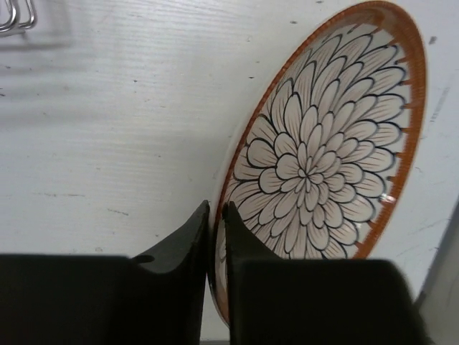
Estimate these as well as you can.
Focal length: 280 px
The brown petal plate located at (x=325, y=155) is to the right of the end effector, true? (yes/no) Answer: yes
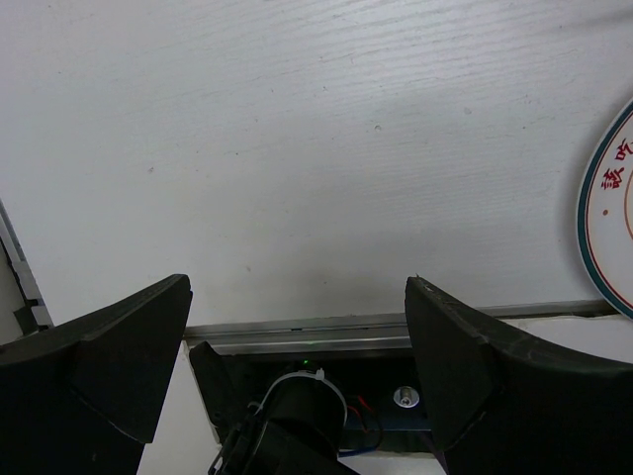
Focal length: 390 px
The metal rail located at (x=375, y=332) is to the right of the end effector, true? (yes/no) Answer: yes
